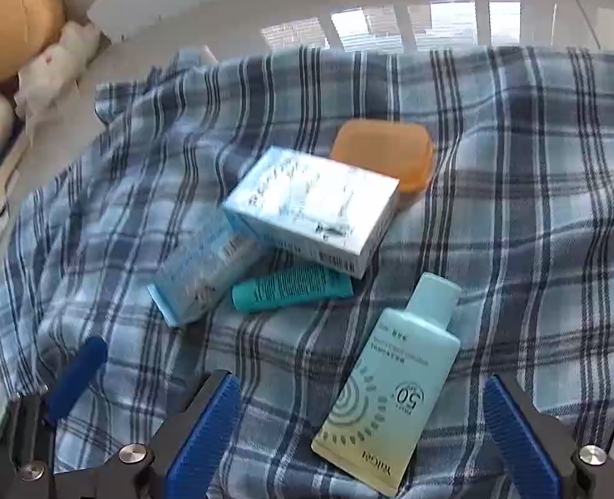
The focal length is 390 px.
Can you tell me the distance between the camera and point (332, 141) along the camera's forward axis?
0.857ft

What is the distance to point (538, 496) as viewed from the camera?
0.186 feet

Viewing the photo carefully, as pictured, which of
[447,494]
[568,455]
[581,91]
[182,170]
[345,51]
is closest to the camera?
[568,455]

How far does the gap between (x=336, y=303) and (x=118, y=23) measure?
58.5 cm

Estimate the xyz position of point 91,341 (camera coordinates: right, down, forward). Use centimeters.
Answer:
(-12.8, 5.1, 19.6)

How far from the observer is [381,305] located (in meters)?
0.201

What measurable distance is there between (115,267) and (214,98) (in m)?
0.169

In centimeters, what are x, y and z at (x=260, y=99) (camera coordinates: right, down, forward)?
(-4.0, -12.2, 29.8)

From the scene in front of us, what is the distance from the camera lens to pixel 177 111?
341 mm

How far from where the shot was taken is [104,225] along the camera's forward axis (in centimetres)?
30.4

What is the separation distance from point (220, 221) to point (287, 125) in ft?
0.310

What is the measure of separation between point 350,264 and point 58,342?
0.250 metres

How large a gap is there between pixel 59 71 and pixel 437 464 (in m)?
0.705

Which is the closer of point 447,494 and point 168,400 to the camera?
point 447,494

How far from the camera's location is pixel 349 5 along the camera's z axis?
32.8cm

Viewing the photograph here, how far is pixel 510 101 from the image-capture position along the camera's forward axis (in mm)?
203

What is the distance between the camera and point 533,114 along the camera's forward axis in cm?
20.1

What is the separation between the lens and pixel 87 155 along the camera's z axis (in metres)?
0.378

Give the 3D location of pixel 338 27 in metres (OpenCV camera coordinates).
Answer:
(0.023, -0.209, 0.320)

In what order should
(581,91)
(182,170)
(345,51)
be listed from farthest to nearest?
(182,170), (345,51), (581,91)

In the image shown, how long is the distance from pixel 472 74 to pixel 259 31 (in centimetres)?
24.1

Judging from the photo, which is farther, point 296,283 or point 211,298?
point 211,298

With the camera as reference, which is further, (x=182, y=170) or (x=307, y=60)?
(x=182, y=170)
